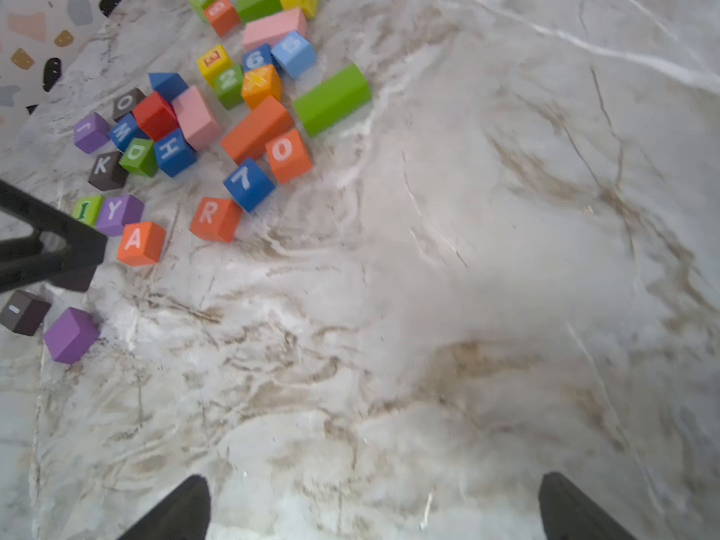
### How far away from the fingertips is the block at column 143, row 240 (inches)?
~10.9 inches

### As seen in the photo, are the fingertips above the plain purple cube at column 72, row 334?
no

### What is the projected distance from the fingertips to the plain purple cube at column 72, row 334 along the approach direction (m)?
~0.158 meters

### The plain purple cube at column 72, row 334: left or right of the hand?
left

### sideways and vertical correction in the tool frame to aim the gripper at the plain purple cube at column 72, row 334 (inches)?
left by 9.3 inches; down by 2.0 inches

